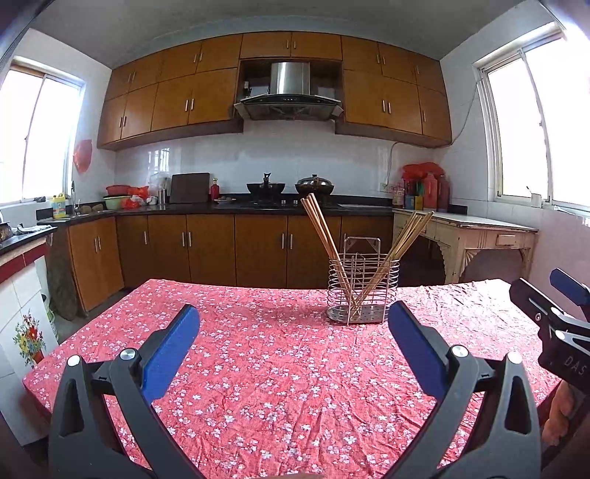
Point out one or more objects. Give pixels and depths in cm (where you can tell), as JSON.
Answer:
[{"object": "wire metal utensil holder", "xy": [363, 290]}, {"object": "dark counter", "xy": [236, 206], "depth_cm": 167.9}, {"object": "red floral tablecloth", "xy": [277, 361], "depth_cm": 30.8}]

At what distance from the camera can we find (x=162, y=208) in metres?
1.667

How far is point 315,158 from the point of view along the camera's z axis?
2.034m

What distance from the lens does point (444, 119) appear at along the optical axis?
1.603 metres

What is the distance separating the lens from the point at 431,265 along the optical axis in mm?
1271

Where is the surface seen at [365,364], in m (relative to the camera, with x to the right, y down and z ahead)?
(0.109, 0.191, 0.298)

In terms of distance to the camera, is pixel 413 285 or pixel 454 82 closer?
pixel 413 285

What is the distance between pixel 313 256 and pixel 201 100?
5.252 ft

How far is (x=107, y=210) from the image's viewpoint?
5.282 feet

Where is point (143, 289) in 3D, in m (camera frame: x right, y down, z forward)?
(-0.392, 0.130, 0.489)

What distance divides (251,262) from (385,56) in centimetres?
220.2

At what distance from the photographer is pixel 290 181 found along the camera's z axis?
81.49 inches

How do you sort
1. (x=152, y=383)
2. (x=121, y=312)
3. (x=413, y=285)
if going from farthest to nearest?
(x=413, y=285), (x=121, y=312), (x=152, y=383)

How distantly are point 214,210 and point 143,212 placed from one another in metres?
0.645

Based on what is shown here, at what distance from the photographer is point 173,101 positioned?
1537 mm

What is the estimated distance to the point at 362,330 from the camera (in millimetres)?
391

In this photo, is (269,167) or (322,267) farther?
(269,167)

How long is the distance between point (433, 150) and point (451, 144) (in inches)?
13.00
